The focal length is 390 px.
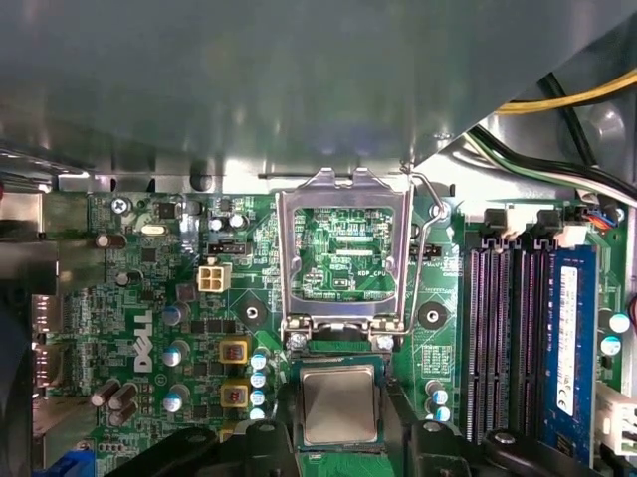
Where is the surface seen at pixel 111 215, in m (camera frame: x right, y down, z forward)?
(-0.087, -0.012, 0.165)

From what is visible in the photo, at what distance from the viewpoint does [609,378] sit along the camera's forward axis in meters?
0.162

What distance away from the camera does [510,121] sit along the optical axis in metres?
0.171

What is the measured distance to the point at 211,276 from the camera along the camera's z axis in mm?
153

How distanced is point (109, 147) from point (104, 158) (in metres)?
0.020

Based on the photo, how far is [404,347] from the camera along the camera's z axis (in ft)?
0.540

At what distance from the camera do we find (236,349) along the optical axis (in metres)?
0.159

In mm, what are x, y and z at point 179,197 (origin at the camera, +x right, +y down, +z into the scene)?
(-58, -19, 164)

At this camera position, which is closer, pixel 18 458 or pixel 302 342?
pixel 18 458

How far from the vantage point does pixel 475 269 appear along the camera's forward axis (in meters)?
0.160

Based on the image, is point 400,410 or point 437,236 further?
point 437,236

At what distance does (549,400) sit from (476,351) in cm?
3.3

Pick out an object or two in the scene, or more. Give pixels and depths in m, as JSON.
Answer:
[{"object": "blue memory stick", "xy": [569, 339], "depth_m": 0.141}, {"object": "cpu", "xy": [340, 401], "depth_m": 0.158}]

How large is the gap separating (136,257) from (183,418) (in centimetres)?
7.1

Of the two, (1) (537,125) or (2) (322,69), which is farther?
(1) (537,125)

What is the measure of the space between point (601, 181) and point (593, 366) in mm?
74

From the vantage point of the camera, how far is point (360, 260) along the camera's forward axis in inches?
6.45

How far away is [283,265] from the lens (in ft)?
0.503
